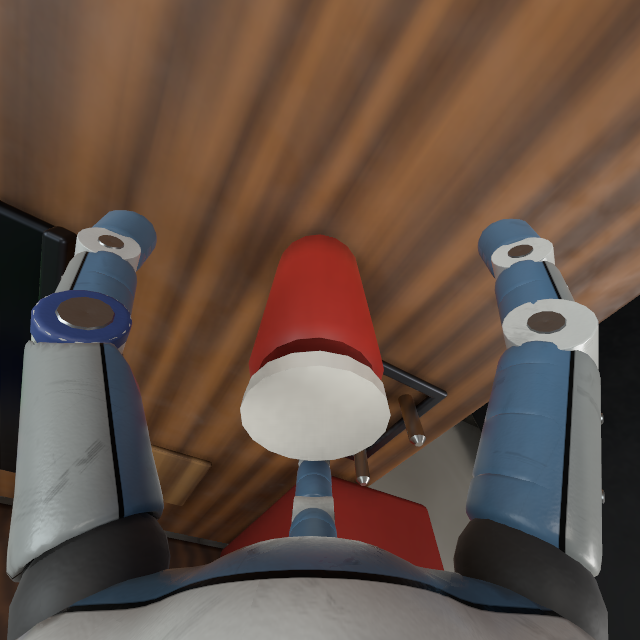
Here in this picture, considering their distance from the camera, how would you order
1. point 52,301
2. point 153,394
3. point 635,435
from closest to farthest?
point 52,301, point 153,394, point 635,435

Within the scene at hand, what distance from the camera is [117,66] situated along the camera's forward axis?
0.532ft

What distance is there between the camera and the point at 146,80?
0.543ft

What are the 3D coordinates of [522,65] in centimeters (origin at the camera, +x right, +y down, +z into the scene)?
(11.4, -14.4, 16.2)

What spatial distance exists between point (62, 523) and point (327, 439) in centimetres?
9.8

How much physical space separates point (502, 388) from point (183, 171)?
0.713ft

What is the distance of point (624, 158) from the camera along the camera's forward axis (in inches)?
7.38

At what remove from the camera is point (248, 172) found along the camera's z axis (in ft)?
0.631

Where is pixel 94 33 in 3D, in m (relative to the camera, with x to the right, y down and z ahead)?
(-0.122, -0.155, 0.155)

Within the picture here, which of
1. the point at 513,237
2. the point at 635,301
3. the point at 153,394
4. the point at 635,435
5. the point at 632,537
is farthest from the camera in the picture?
the point at 635,301

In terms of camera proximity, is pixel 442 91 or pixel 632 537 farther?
pixel 632 537

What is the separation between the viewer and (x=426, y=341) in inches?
10.79

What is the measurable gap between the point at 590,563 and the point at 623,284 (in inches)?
11.80

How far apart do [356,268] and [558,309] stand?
142 millimetres

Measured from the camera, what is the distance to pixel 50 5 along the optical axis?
0.149m

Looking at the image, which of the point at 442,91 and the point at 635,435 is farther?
the point at 635,435

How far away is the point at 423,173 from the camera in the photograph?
19.3 cm

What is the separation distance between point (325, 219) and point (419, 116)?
8.4 centimetres

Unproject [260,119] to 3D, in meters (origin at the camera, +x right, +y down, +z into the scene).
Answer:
(-0.037, -0.123, 0.176)

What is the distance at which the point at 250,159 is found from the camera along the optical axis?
188 millimetres

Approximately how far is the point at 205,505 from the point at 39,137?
0.508m

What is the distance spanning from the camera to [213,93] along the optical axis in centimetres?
16.9
